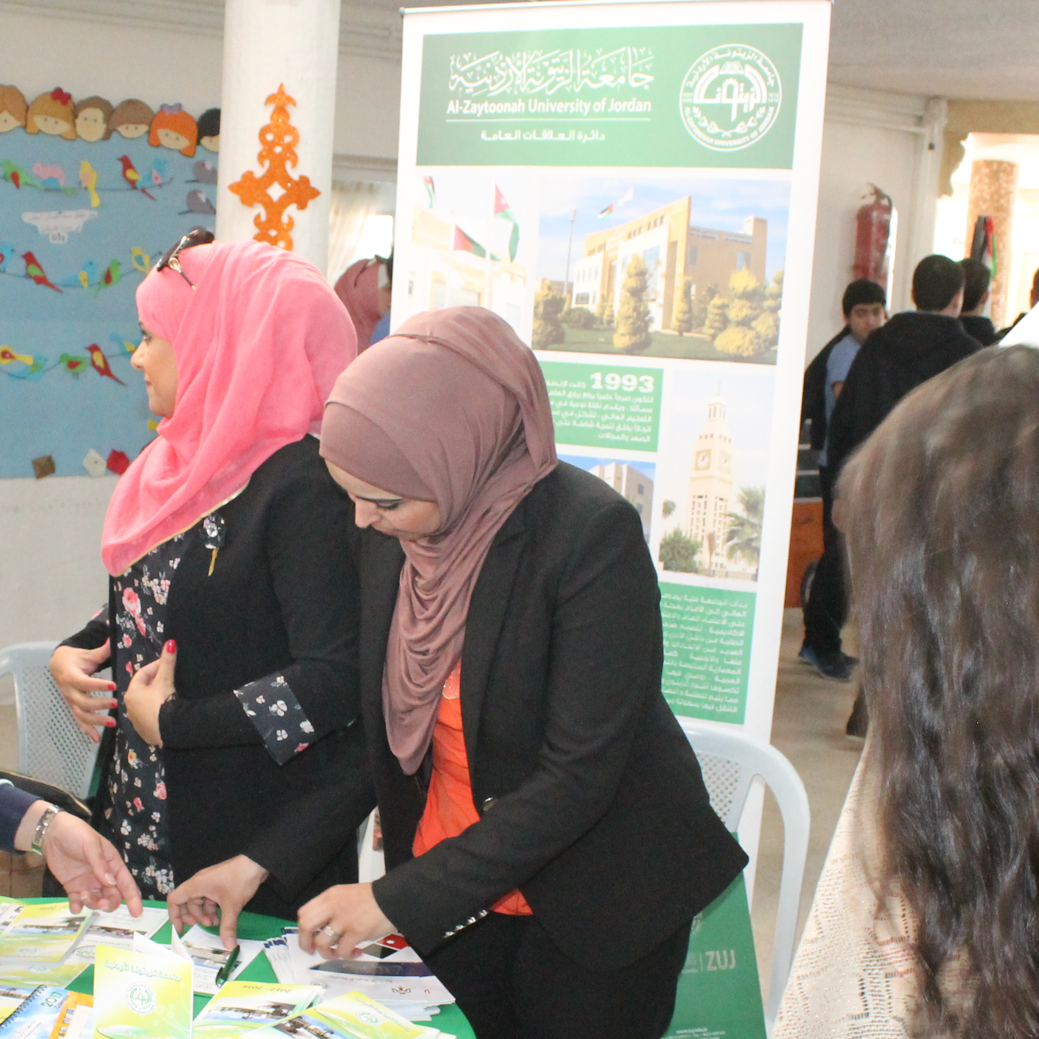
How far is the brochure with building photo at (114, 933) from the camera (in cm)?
200.6
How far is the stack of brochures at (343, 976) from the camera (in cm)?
187.2
